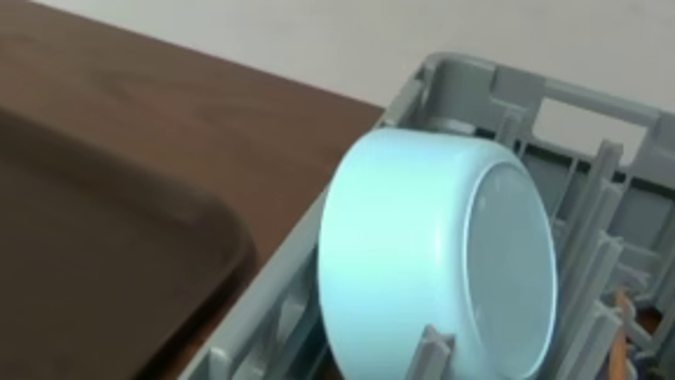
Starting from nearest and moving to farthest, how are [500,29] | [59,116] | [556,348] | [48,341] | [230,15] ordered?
[48,341], [556,348], [59,116], [500,29], [230,15]

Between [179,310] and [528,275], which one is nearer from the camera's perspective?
[528,275]

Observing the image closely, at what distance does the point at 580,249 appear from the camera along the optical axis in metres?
0.42

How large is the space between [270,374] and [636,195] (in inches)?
11.87

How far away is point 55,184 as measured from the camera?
0.44 m

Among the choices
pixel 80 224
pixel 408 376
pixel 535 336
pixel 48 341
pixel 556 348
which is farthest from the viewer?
pixel 80 224

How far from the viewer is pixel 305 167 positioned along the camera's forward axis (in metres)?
0.53

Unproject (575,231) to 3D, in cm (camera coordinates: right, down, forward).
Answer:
(13.4, 2.3, 45.7)

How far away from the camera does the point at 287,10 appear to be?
63.4 centimetres

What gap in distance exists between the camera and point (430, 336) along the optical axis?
0.835ft

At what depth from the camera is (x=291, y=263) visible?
0.26m

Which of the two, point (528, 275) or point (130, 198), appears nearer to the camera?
point (528, 275)

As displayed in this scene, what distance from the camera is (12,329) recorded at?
33.1cm

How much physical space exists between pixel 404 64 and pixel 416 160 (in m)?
0.35

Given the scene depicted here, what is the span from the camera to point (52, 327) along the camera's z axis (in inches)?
13.31

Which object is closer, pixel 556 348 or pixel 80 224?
pixel 556 348

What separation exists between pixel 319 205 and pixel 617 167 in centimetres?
25.5

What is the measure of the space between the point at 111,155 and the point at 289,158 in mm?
129

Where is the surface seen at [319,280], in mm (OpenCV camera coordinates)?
(-7, 32, 277)

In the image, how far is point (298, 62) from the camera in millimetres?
650

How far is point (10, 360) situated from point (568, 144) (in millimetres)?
345

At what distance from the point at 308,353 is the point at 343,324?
45mm

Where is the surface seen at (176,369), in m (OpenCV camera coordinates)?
(-0.073, 0.080, 0.338)
